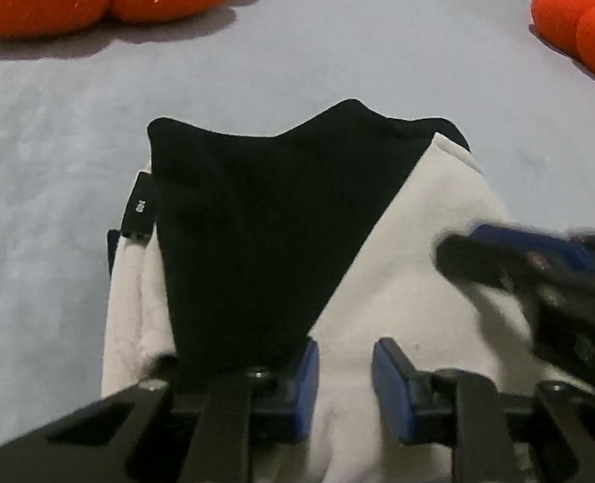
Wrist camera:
### Work out how far the point at column 445, row 28 is from the camera's viewpoint. (in centimeters)
Roughly 53.5 centimeters

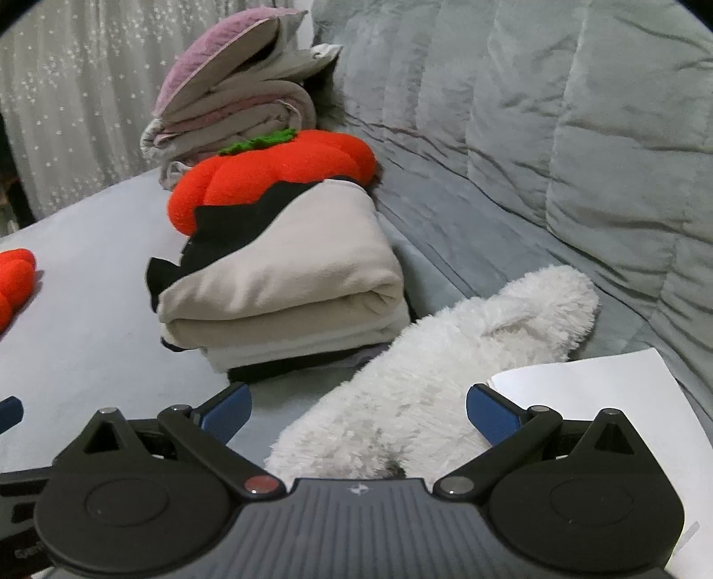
### Work out how far the point at column 123, row 257 is from the camera's viewpoint. (in centimeters)
Roughly 54.1 centimeters

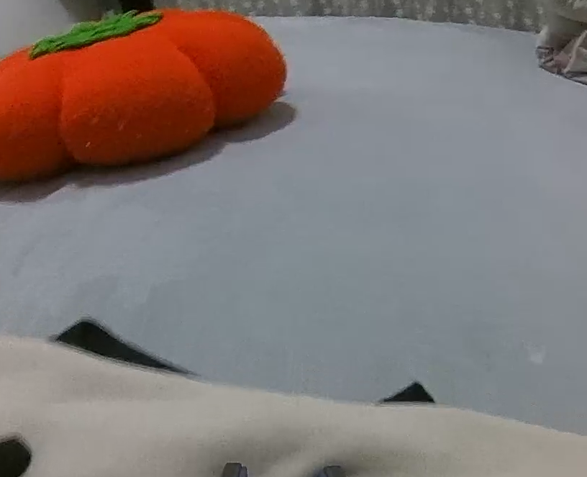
### Work out how far the point at column 453, row 111 is from the camera's viewpoint. (in centimeters)
Roughly 53.9 centimeters

